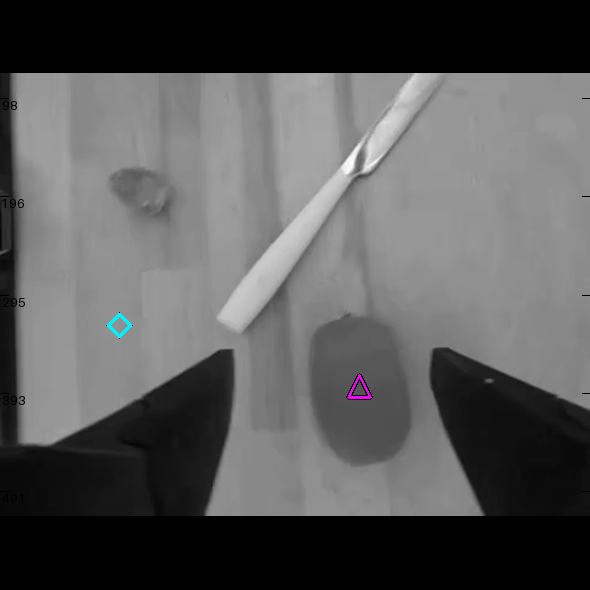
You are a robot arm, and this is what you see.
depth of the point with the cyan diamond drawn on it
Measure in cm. Looks like 24.8 cm.
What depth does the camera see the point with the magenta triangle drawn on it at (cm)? Close to 17.6 cm.
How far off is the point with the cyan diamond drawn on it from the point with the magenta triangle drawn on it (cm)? That's roughly 15.9 cm.
